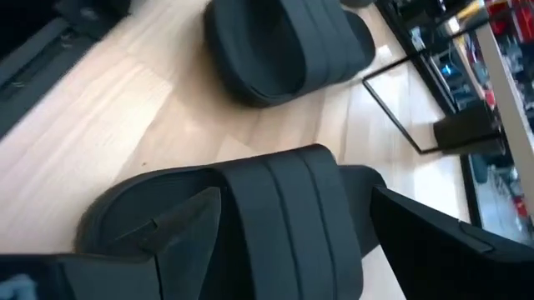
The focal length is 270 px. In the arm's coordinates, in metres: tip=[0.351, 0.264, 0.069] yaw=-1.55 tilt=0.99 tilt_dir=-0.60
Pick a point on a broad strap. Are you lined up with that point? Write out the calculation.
Broad strap: pixel (289, 212)
Going straight down, the gripper lands at: (249, 207)
Offset right in the image ≈ 0.023 m
Offset up in the image ≈ -0.001 m
Image right, in the arm's axes = (cos(yaw), sin(yaw)) = (cos(-1.55), sin(-1.55)) = (0.021, -1.000)
Image up, in the arm's axes = (-sin(yaw), cos(yaw)) = (1.000, 0.021)
Move = offset right × image right + offset up × image up = 0.023 × (0.021, -1.000) + (-0.001) × (1.000, 0.021) = (-0.001, -0.023) m
Goal = tip + move = (0.351, 0.264) + (-0.001, -0.023) = (0.350, 0.241) m
Distance to move = √((-0.001)² + (-0.023)²) = 0.023 m
Lined up (within 0.02 m)? 0.023 ≥ 0.02, so no
